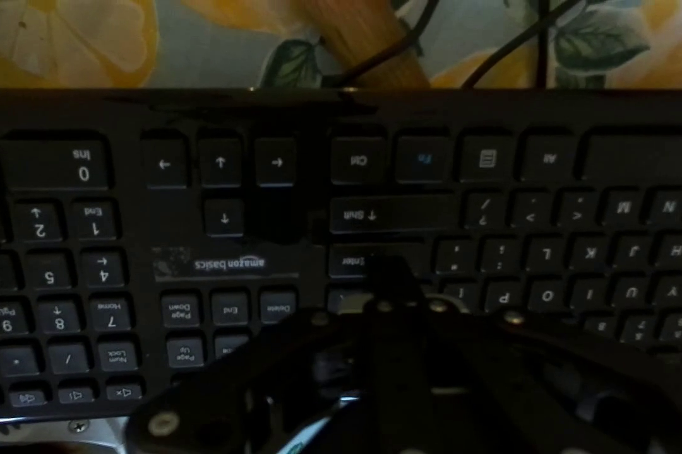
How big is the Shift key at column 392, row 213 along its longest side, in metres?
Looks like 0.05 metres.
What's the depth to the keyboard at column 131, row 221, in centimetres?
Approximately 17 centimetres.
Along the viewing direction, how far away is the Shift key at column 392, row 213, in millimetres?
Depth: 176 millimetres.
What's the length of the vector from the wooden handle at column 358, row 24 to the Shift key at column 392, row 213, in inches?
The distance is about 3 inches.
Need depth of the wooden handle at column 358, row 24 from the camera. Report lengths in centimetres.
Its depth is about 17 centimetres.
